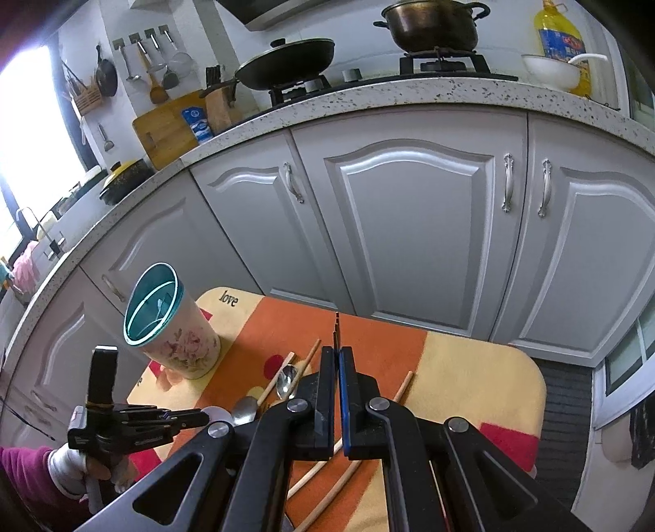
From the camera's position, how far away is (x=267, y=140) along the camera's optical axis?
1.567 feet

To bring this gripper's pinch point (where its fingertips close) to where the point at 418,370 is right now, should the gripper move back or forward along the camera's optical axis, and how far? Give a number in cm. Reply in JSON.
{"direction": "forward", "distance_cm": 12.5}

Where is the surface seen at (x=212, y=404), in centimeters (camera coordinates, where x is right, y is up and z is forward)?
(-16.0, -15.6, 29.4)

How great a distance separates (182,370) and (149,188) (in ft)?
1.914

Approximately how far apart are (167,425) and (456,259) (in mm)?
575

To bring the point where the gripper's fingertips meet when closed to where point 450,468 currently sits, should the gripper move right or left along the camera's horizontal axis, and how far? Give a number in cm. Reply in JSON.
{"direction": "right", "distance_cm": 3.3}

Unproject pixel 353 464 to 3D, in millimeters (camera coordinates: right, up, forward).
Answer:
(22, -167, 201)

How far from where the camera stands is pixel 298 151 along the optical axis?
483 mm

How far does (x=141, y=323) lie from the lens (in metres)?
0.305

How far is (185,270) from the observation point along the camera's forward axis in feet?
2.485

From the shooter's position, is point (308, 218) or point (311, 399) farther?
point (308, 218)

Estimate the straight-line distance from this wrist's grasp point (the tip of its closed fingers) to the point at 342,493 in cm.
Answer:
16.7

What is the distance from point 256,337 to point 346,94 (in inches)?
16.21

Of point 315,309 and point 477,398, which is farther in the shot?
point 315,309

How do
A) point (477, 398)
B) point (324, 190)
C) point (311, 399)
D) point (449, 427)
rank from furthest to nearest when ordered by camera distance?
point (324, 190) > point (477, 398) > point (311, 399) > point (449, 427)

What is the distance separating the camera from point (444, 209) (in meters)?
0.426

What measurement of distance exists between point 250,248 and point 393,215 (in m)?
0.553

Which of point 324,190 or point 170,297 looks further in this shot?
point 324,190

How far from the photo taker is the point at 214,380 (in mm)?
322

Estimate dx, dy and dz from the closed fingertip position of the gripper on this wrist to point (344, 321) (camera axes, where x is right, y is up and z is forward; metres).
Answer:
(0.019, -0.005, 0.201)

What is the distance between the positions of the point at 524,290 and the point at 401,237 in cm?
31.6

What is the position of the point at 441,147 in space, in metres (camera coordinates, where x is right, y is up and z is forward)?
(0.185, 0.236, 0.339)

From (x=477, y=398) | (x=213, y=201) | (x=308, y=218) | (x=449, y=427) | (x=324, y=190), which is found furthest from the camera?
(x=213, y=201)

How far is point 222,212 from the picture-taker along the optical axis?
77.4cm

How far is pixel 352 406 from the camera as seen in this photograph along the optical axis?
78 mm

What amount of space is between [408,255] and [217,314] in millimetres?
423

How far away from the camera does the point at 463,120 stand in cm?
28.1
